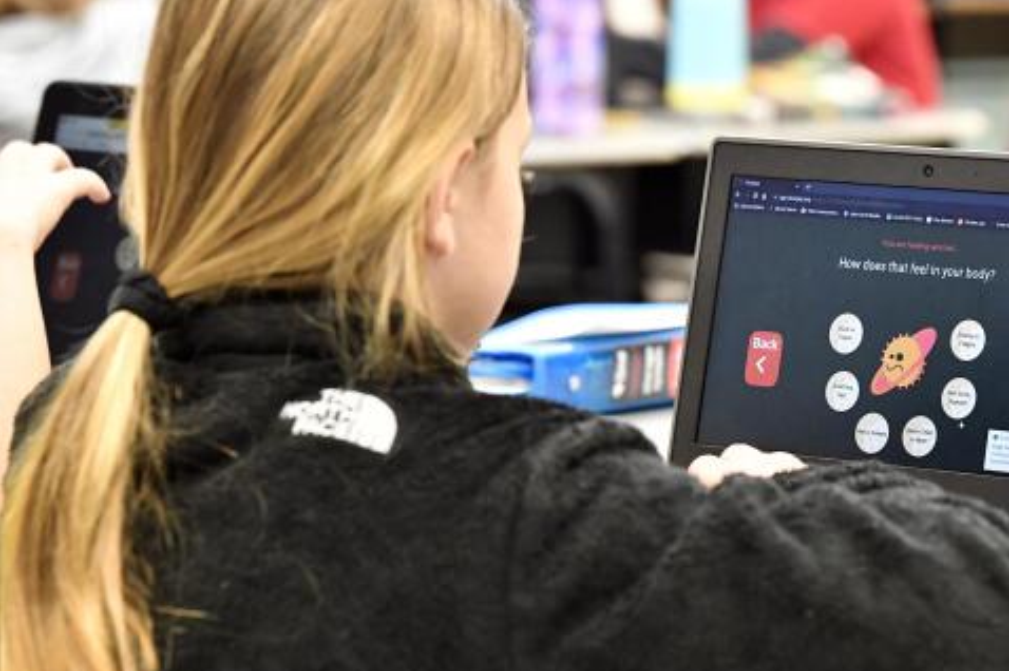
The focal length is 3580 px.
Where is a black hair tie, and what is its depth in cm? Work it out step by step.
Pixel: (144, 300)
Edges: (117, 283), (180, 321)
Size in the image = sqrt((180 - 117)^2 + (321 - 283)^2) = 74 px
Real size: about 3.8 cm
Distance = focal length * real size / size in the image = 3580 * 3.8 / 74 = 183.8 cm
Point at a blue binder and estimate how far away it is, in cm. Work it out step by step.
Pixel: (587, 355)
Edges: (471, 361), (680, 351)
Size in the image = sqrt((680 - 471)^2 + (361 - 351)^2) = 209 px
Real size: about 14.8 cm
Distance = focal length * real size / size in the image = 3580 * 14.8 / 209 = 253.5 cm
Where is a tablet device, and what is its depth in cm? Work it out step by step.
Pixel: (85, 222)
Edges: (70, 353), (91, 85)
Size in the image = sqrt((91 - 70)^2 + (353 - 85)^2) = 269 px
Real size: about 18.3 cm
Distance = focal length * real size / size in the image = 3580 * 18.3 / 269 = 243.5 cm
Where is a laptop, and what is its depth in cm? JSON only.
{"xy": [927, 321], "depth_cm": 218.6}
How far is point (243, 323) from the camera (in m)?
1.858
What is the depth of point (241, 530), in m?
1.841
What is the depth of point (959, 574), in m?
1.855
